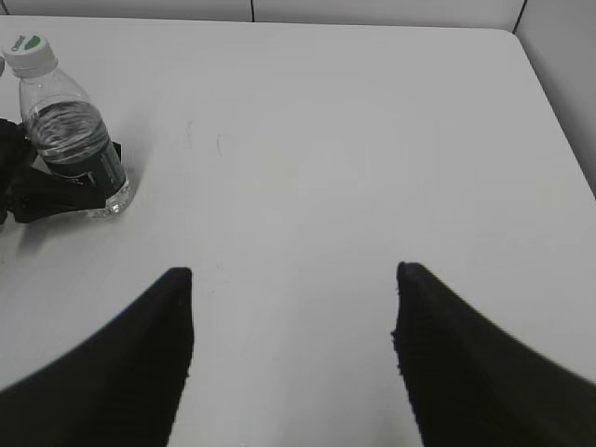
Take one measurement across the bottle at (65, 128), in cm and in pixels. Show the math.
Actual span: about 16.8 cm
Endpoints: (22, 35), (107, 216)
Span in pixels = sqrt((107 - 22)^2 + (216 - 35)^2) = 200 px
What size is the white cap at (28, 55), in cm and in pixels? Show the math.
Actual span: about 3.1 cm
Endpoints: (10, 65), (49, 46)
Span in pixels = sqrt((49 - 10)^2 + (65 - 46)^2) = 43 px
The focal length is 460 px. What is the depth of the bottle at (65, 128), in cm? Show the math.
Depth = focal length * actual span / span in pixels = 460 * 16.8 / 200 = 38.6 cm
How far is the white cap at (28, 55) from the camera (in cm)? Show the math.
Depth = focal length * actual span / span in pixels = 460 * 3.1 / 43 = 33.2 cm
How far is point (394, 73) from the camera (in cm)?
60.9
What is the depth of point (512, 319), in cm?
37.7
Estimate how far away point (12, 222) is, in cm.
43.9
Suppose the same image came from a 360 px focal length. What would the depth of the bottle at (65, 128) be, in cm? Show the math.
Depth = focal length * actual span / span in pixels = 360 * 16.8 / 200 = 30.2 cm
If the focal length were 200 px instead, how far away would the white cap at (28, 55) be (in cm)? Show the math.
Depth = focal length * actual span / span in pixels = 200 * 3.1 / 43 = 14.4 cm
